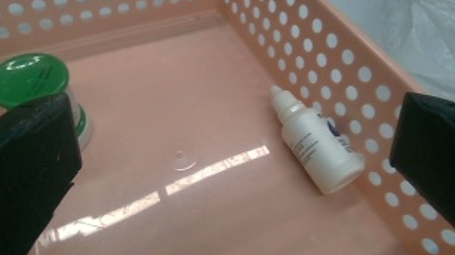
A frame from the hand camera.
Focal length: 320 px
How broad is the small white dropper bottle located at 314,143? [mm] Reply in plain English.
A grasp on the small white dropper bottle located at 314,143 requires a jaw opening of about 29 mm.
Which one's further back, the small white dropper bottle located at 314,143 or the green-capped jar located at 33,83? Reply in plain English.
Given the small white dropper bottle located at 314,143 and the green-capped jar located at 33,83, the farther one from the lens is the small white dropper bottle.
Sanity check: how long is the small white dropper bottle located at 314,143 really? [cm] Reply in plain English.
The object referred to as the small white dropper bottle located at 314,143 is roughly 8.0 cm long.
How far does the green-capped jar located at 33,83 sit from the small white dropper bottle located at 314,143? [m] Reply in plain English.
The green-capped jar located at 33,83 lies at a distance from the small white dropper bottle located at 314,143 of about 0.164 m.
